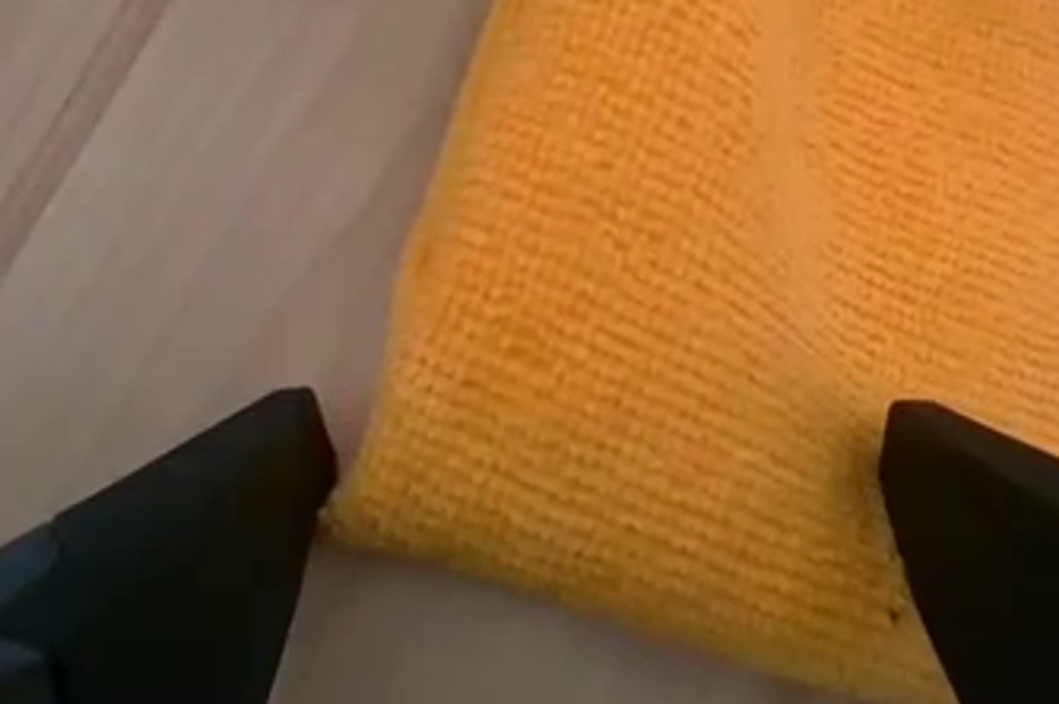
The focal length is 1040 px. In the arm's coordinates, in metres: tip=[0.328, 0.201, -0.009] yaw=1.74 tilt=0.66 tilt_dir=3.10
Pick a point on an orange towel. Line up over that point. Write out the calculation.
Orange towel: pixel (994, 90)
Where the gripper would land: (600, 470)
Offset right in the image ≈ 0.054 m
Offset up in the image ≈ 0.050 m
Image right, in the arm's axes = (cos(yaw), sin(yaw)) = (cos(1.74), sin(1.74)) = (-0.168, 0.986)
Image up, in the arm's axes = (-sin(yaw), cos(yaw)) = (-0.986, -0.168)
Move = offset right × image right + offset up × image up = 0.054 × (-0.168, 0.986) + 0.050 × (-0.986, -0.168) = (-0.058, 0.045) m
New position = tip + move = (0.328, 0.201) + (-0.058, 0.045) = (0.270, 0.246) m
Distance to move = √((-0.058)² + 0.045²) = 0.073 m
Lined up before moving (within 0.02 m)? 0.073 ≥ 0.02, so no
